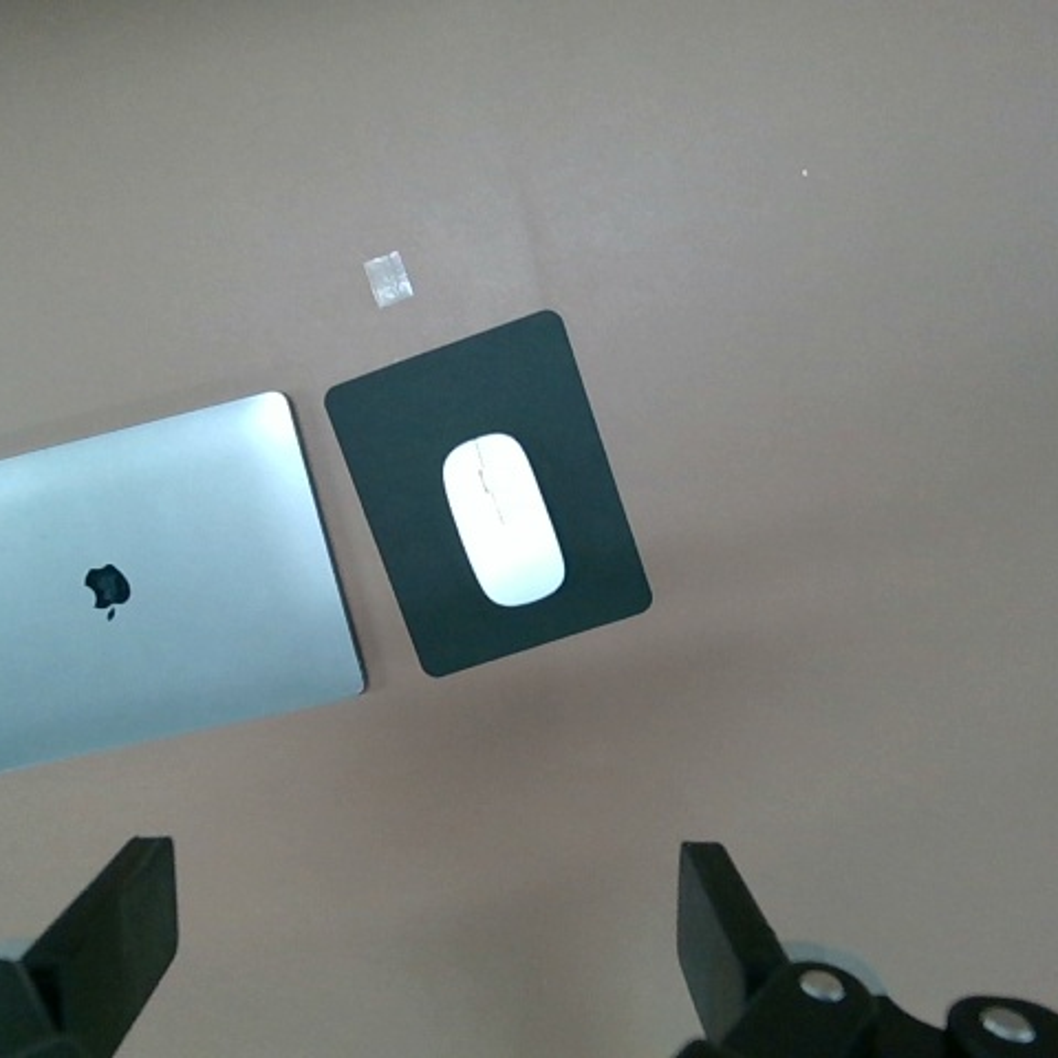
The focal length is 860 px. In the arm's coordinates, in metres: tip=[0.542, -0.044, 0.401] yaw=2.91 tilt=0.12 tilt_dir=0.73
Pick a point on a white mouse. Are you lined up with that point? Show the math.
White mouse: at (492, 490)
Going straight down, the gripper lands at: (510, 516)
Error right in the picture: about -0.011 m
Error up in the picture: about 0.017 m
Picture right, in the arm's axes = (cos(yaw), sin(yaw)) = (cos(2.91), sin(2.91)) = (-0.973, 0.230)
Picture up, in the arm's axes = (-sin(yaw), cos(yaw)) = (-0.230, -0.973)
Move = error right * picture right + error up * picture up = -0.011 * (-0.973, 0.230) + 0.017 * (-0.230, -0.973) = (0.007, -0.019) m
Target = tip + move = (0.542, -0.044) + (0.007, -0.019) = (0.549, -0.063) m
Distance to move = sqrt(0.007^2 + (-0.019)^2) = 0.02025 m
Lined up (within 0.02 m)? 0.02025 >= 0.02, so no
